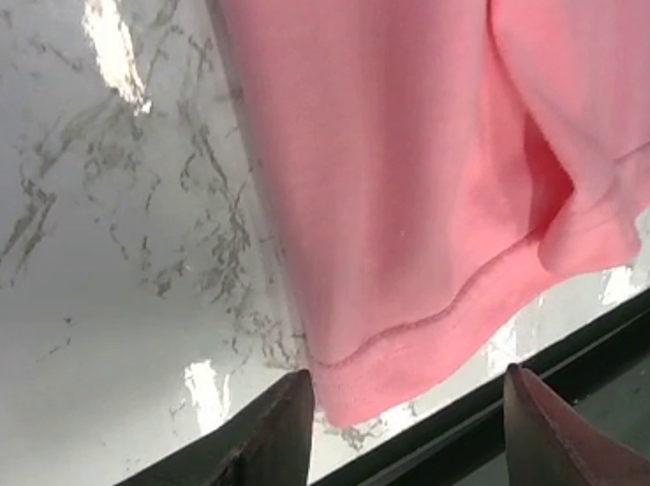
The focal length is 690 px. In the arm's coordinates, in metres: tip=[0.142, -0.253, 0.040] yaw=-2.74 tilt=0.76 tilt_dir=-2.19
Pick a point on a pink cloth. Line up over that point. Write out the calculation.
Pink cloth: pixel (490, 66)
Going straight down, the gripper lands at: (340, 341)
Error right in the picture ≈ 0.043 m
Error up in the picture ≈ 0.059 m
Picture right, in the arm's axes = (cos(yaw), sin(yaw)) = (cos(-2.74), sin(-2.74)) = (-0.920, -0.391)
Picture up, in the arm's axes = (-sin(yaw), cos(yaw)) = (0.391, -0.920)
Move = error right * picture right + error up * picture up = 0.043 * (-0.920, -0.391) + 0.059 * (0.391, -0.920) = (-0.016, -0.071) m
Goal = tip + move = (0.142, -0.253) + (-0.016, -0.071) = (0.126, -0.324) m
Distance to move = sqrt((-0.016)^2 + (-0.071)^2) = 0.073 m
Lined up to begin with (within 0.02 m)? 0.073 >= 0.02, so no
